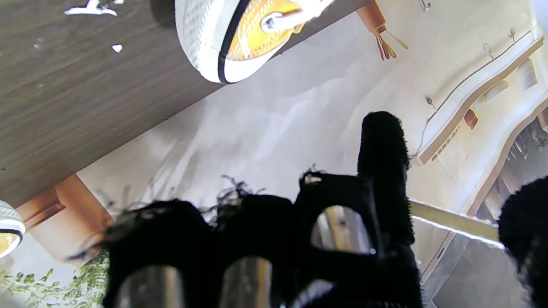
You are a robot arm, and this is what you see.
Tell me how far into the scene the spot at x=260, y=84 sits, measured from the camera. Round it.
19 in from the camera.
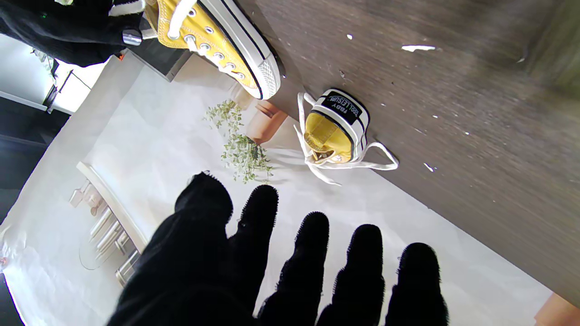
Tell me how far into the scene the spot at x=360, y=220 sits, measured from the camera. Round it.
21 in from the camera.
